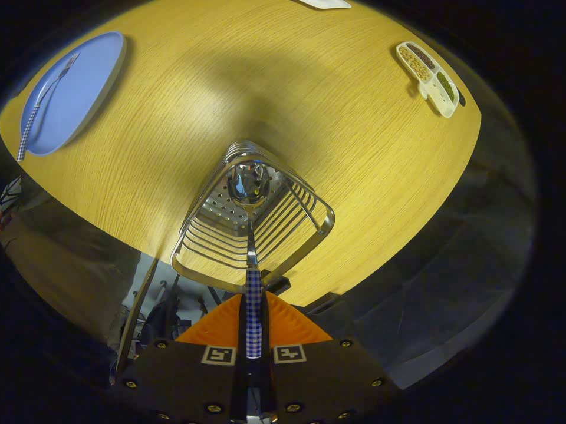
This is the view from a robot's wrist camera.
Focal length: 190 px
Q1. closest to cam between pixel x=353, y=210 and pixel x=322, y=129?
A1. pixel x=322, y=129

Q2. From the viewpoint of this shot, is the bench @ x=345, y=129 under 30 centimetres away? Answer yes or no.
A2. yes

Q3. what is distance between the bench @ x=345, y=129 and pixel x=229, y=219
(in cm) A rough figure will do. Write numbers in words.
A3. eighteen centimetres

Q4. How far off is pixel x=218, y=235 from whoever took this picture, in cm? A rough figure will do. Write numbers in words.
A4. twenty-two centimetres

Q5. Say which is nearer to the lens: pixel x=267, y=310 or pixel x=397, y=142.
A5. pixel x=267, y=310

